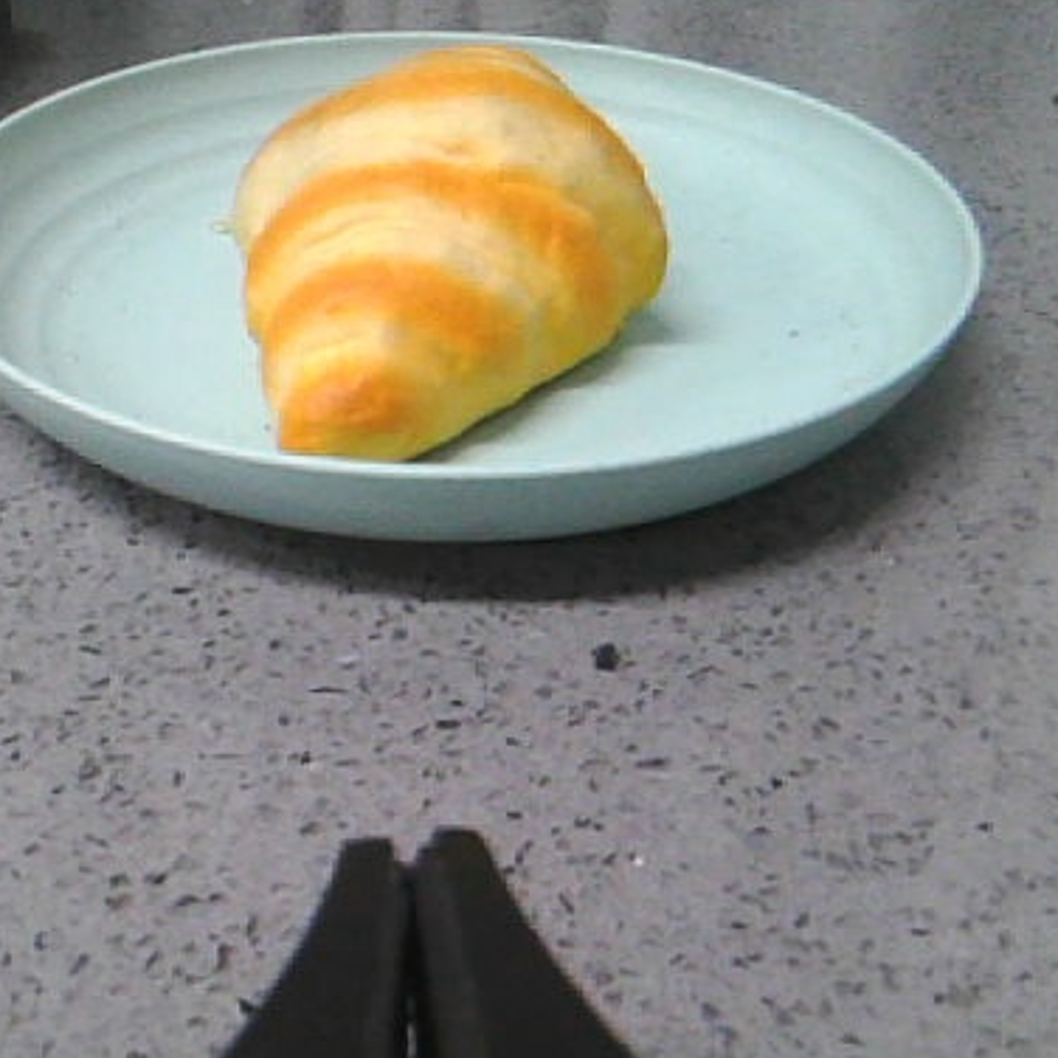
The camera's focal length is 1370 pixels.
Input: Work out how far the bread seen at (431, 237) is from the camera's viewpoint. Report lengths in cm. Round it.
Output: 23 cm
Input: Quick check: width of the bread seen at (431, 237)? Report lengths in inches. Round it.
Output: 3 in
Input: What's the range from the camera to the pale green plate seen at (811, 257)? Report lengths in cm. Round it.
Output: 30 cm
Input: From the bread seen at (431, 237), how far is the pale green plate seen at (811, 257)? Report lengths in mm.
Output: 104 mm
